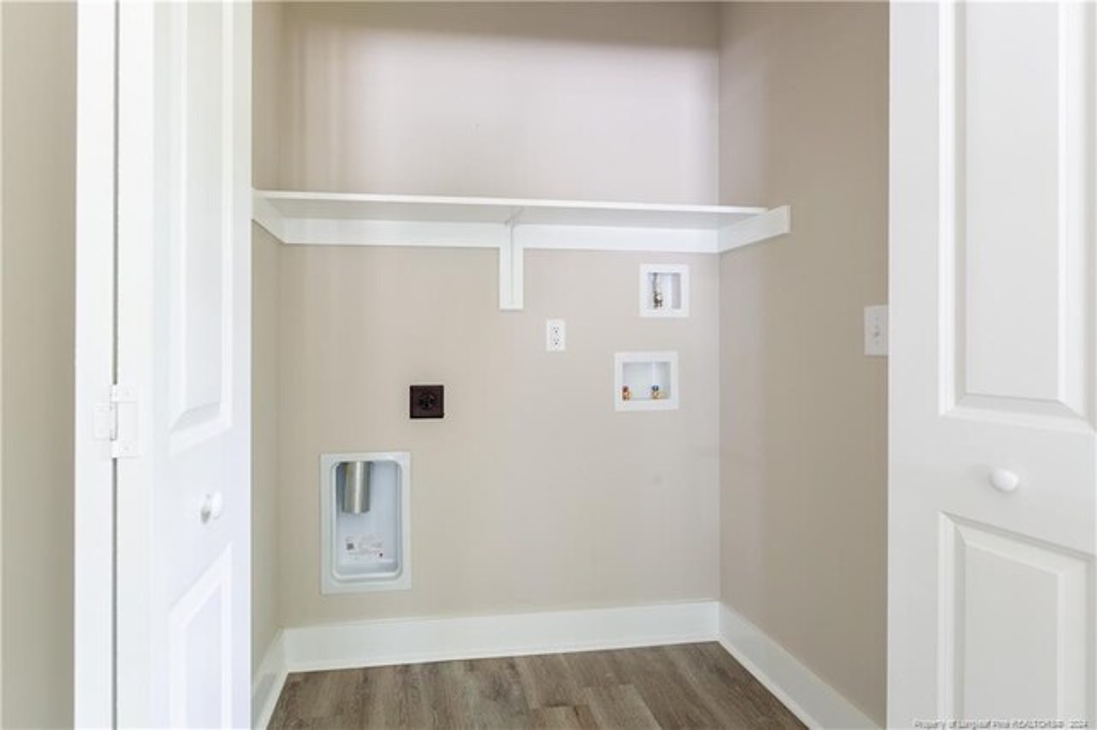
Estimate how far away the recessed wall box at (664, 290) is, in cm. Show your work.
Edge pixels: (664, 264), (664, 317)
True size ≈ 19.3 cm
Size in pixels = 317 − 264 = 53 px
Focal length ≈ 650 px
Distance from the camera = focal length × true size / size in pixels = 650 × 19.3 / 53 = 236.7 cm
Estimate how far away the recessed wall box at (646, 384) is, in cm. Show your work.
Edge pixels: (614, 381), (679, 382)
True size ≈ 23.8 cm
Size in pixels = √((679 − 614)² + (382 − 381)²) = 65 px
Distance from the camera = focal length × true size / size in pixels = 650 × 23.8 / 65 = 238.0 cm
